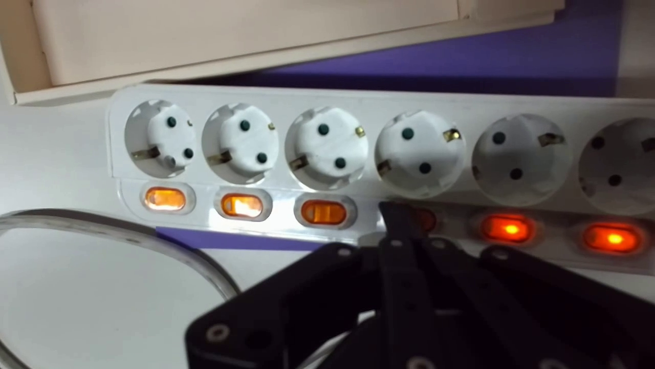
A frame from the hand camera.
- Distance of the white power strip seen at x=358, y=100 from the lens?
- 16.6 centimetres
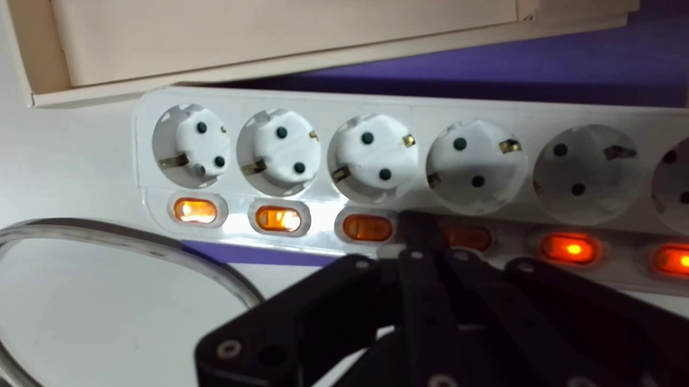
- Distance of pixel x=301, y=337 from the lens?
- 9.5 centimetres
